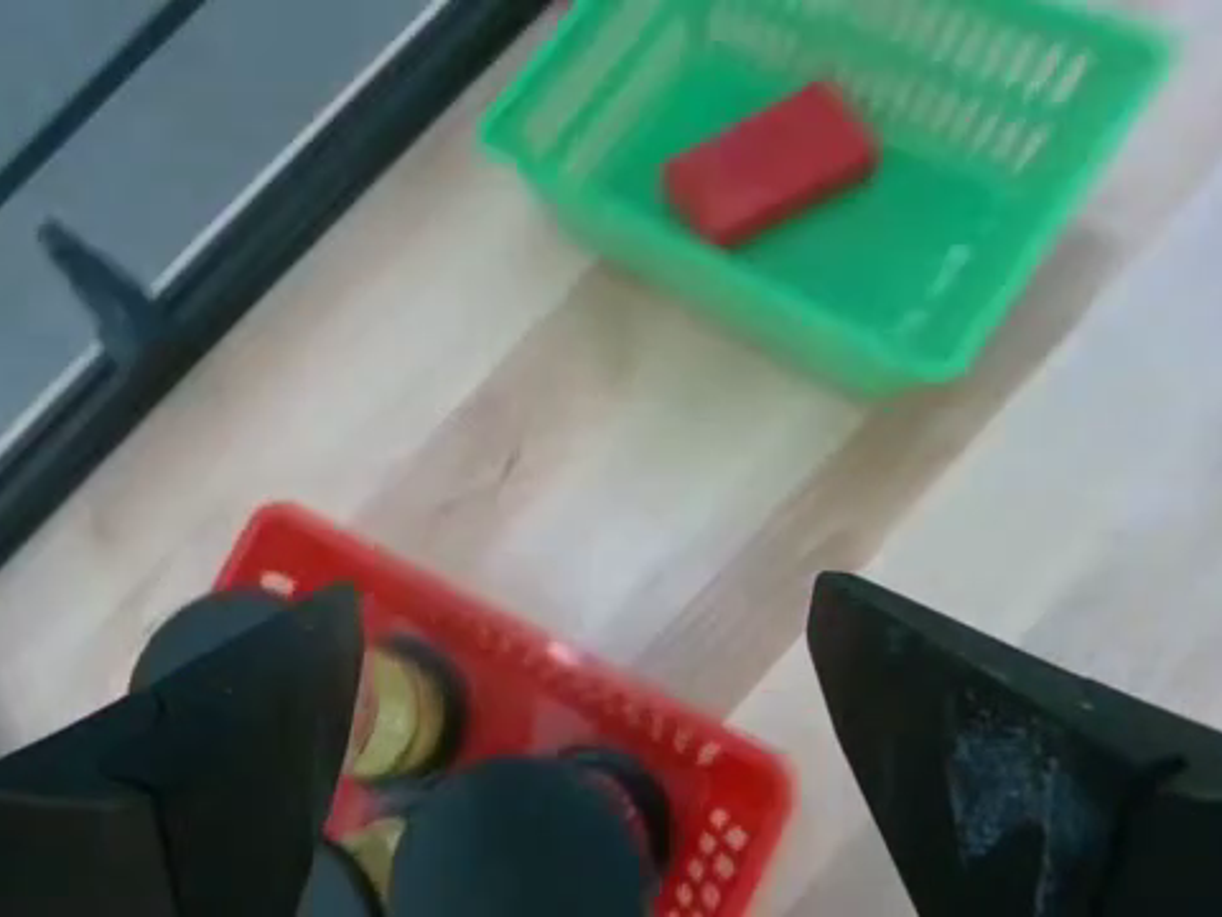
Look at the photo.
The actual length of the red block is close to 6.3 cm.
The camera sees the red block at a depth of 26.5 cm.
